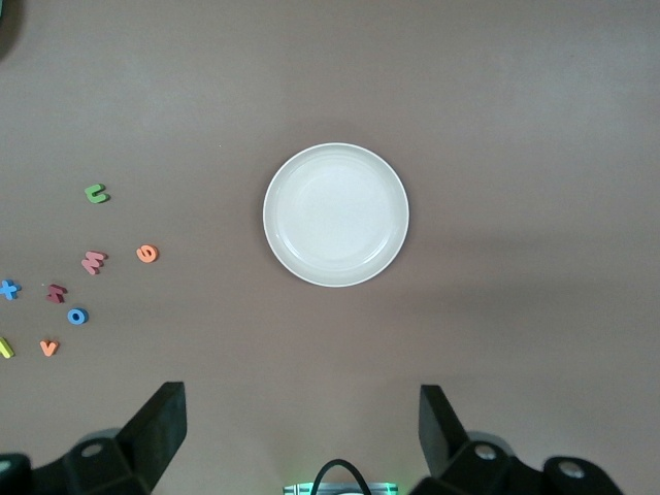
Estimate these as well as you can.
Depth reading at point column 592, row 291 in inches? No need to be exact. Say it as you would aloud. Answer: twenty-three inches
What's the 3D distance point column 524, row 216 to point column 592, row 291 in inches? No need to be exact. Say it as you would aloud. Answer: six inches
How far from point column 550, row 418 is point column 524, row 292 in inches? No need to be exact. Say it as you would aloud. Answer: nine inches
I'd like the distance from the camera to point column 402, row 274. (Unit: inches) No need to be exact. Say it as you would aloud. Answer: twenty-three inches
